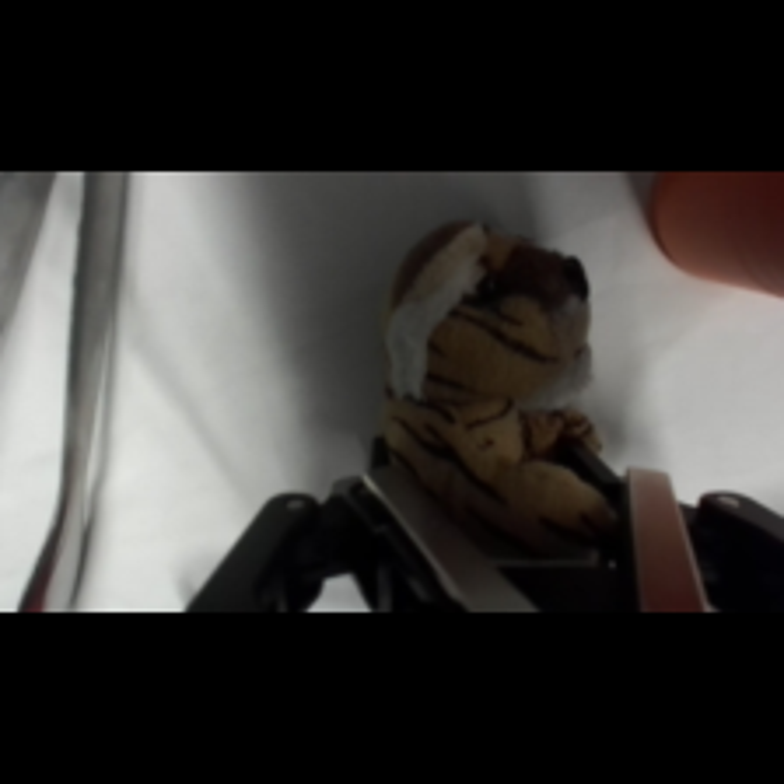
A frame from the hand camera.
Sweeping the gripper from the image's right edge toward its left edge, which object does it meet first, the tiger or the orange cup?
a) the orange cup b) the tiger
a) the orange cup
Suppose a detector swapped the horizontal pixel positions of the orange cup and the tiger, with x growing rightward. Would the x-value it gives the tiger be too large or too small?
a) too small b) too large
b) too large
